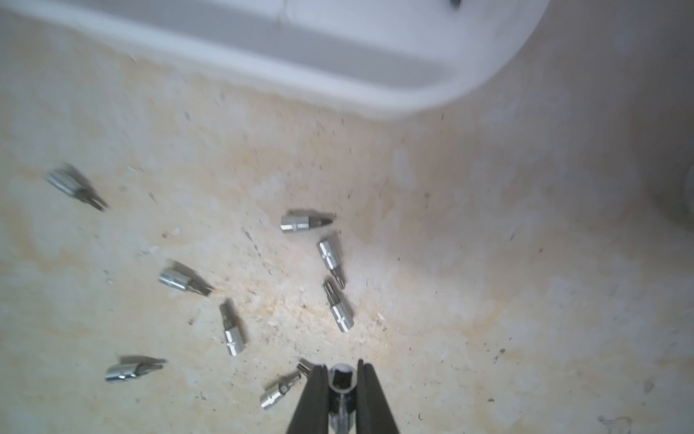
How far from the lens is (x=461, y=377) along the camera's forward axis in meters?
0.171

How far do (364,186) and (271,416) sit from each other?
6.92 inches

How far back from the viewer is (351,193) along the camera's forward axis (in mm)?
155

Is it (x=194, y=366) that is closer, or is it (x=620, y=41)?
(x=620, y=41)

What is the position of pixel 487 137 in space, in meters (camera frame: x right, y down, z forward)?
(0.087, -0.050, 0.145)

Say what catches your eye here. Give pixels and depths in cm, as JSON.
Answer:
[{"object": "beige marbled table", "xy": [488, 263], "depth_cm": 15.7}]

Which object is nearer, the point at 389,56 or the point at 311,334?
the point at 389,56

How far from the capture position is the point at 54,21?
5.90 inches

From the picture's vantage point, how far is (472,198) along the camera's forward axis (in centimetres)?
15.1

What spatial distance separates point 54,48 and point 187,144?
0.319ft

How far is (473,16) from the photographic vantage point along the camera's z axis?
0.134 metres

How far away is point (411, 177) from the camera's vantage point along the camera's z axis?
0.496ft

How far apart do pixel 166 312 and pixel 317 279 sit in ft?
0.375

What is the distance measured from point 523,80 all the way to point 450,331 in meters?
0.150

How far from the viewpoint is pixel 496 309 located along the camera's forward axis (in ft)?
0.531

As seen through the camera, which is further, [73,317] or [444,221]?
[73,317]

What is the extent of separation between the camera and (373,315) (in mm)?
168

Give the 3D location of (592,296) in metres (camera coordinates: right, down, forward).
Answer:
(0.162, 0.041, 0.157)
